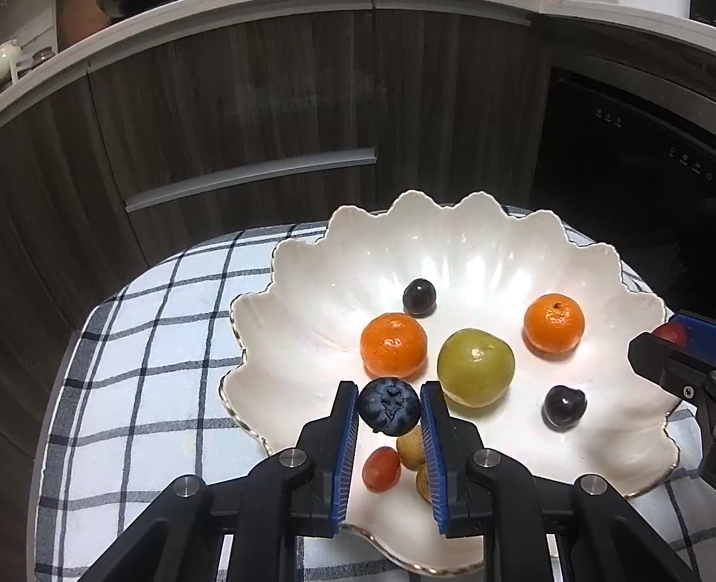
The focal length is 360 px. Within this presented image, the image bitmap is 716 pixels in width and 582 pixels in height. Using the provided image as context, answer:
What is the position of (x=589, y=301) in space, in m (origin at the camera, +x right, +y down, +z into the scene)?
(0.177, 0.007, 0.231)

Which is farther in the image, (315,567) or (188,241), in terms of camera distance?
(188,241)

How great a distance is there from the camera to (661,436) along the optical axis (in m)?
0.121

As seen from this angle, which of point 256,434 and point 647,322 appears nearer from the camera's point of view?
point 256,434

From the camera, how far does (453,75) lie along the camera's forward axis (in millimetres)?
629

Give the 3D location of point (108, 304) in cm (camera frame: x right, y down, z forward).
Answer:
(-26.5, 1.2, 30.7)

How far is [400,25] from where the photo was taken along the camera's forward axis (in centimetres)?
54.3

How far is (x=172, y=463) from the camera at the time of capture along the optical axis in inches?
7.53

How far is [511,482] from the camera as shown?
0.062 metres

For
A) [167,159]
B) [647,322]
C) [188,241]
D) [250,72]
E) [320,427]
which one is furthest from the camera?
[188,241]

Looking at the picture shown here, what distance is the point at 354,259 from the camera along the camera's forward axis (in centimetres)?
28.1

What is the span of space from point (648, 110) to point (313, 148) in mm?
648

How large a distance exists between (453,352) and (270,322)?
0.116 meters

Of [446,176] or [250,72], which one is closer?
[250,72]

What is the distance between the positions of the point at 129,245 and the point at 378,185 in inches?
24.15

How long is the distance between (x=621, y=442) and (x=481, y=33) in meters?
0.763

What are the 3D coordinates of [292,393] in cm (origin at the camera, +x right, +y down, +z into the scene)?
(-4.0, 6.2, 20.6)

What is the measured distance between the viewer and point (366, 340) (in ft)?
0.721

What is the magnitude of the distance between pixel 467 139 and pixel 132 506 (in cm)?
85.0

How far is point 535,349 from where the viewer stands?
0.237 metres

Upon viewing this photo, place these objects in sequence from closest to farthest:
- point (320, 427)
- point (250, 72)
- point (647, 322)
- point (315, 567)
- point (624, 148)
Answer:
1. point (320, 427)
2. point (315, 567)
3. point (647, 322)
4. point (624, 148)
5. point (250, 72)

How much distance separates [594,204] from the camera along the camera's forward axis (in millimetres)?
597

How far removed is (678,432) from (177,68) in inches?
33.88
